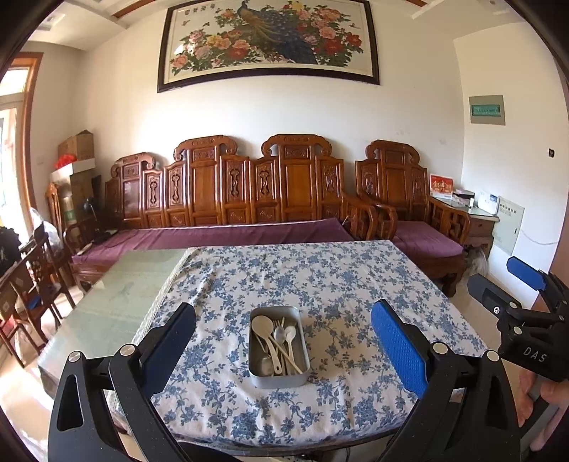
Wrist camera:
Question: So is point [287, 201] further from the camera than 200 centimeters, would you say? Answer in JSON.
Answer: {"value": false}

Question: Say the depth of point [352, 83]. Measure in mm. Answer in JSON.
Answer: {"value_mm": 1350}

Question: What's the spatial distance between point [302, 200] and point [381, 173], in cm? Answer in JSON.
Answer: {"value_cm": 68.4}

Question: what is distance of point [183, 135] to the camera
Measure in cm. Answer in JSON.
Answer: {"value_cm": 146.9}

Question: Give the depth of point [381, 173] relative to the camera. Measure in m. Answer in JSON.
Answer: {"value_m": 1.573}

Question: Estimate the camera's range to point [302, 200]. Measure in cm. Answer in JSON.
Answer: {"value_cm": 160.4}

